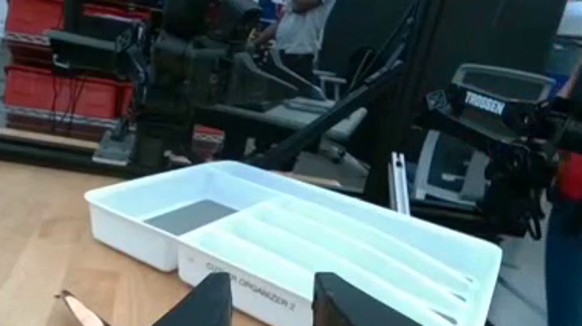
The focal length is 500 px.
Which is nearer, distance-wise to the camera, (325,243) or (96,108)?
(325,243)

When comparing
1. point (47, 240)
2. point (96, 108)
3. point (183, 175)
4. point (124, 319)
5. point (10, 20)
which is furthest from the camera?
point (96, 108)

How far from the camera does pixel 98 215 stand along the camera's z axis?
0.476 meters

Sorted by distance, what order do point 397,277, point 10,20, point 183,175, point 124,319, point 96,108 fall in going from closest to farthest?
1. point 124,319
2. point 397,277
3. point 183,175
4. point 10,20
5. point 96,108

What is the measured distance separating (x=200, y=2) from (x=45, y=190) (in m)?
0.304

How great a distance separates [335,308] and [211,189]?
59.4 cm

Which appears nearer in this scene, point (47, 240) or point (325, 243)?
point (47, 240)

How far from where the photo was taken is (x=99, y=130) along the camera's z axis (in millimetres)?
2779

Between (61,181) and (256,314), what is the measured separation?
36.9 centimetres

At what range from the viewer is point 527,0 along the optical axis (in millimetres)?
2928

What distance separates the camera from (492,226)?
0.897 meters

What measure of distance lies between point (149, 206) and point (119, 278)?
0.139 m

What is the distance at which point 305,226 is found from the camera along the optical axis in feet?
1.970

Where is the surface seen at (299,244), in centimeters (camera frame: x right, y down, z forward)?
(0.8, 9.1, 55.5)

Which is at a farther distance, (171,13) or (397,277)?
(171,13)

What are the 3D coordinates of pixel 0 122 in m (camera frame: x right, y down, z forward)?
(-1.614, -0.231, 2.641)

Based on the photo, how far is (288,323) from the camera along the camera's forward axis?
406 mm

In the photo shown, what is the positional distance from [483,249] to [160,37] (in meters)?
0.460

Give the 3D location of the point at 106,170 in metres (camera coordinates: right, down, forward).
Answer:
(-0.271, 0.011, 0.709)

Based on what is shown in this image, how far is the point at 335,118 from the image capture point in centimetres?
78.9

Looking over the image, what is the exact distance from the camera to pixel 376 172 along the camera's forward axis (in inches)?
32.46

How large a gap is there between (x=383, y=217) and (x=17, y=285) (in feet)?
1.321

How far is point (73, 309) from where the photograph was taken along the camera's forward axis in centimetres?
36.2
